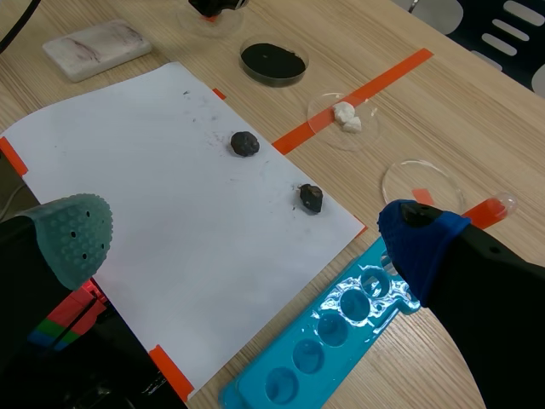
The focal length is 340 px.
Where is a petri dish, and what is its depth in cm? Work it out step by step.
Location: (415, 179)
Edge pixels: (382, 178), (460, 189)
Size in the image = sqrt((460 - 382)^2 + (189 - 178)^2) = 79 px
Physical size ≈ 9.1 cm
Distance from the camera = focal length * physical size / size in the image = 340 * 9.1 / 79 = 39.2 cm
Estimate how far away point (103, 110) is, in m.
0.36
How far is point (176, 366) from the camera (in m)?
0.25
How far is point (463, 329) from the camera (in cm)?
8.1
